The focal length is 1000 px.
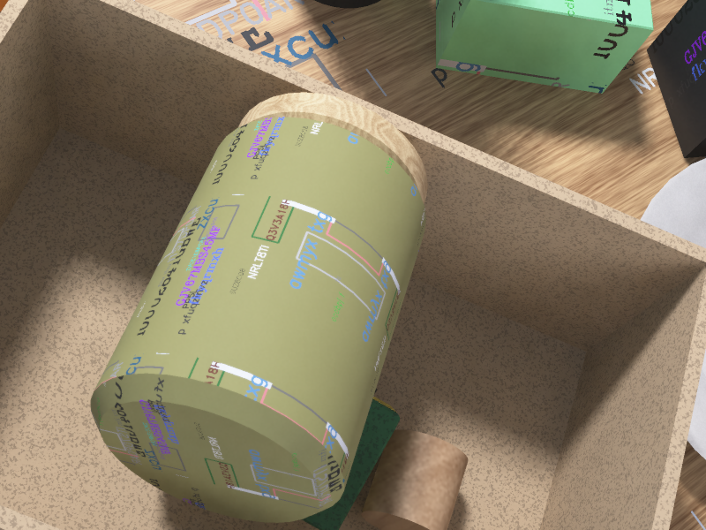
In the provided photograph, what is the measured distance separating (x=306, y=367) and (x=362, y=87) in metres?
0.267

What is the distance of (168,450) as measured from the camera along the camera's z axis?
0.332 metres

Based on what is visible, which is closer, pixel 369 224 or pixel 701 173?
pixel 369 224

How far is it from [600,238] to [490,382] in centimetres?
10.8

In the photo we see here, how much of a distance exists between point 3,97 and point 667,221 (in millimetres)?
338

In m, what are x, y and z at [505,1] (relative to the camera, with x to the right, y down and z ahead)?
(0.077, -0.134, 0.509)

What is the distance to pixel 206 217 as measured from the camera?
34.8 centimetres

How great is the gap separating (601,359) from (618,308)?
3.3 cm

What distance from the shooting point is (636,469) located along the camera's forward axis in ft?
1.279

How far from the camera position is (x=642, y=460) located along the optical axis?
0.388m

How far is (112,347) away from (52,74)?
0.126 metres

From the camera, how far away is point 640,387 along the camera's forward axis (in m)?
0.421

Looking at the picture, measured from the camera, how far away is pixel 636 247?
0.413 m

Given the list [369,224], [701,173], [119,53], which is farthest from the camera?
[701,173]

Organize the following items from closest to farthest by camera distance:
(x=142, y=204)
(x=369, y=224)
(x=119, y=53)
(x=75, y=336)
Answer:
1. (x=369, y=224)
2. (x=119, y=53)
3. (x=75, y=336)
4. (x=142, y=204)

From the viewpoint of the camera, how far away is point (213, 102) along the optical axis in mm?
427

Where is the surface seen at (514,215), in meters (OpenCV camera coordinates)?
(0.068, -0.021, 0.424)

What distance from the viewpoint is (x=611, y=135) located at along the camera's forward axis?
57.0 cm

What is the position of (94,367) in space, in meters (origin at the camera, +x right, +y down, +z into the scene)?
(-0.117, 0.046, 0.454)

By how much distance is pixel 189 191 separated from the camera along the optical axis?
0.498 metres

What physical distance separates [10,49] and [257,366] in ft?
0.573

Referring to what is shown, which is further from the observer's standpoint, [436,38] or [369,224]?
[436,38]
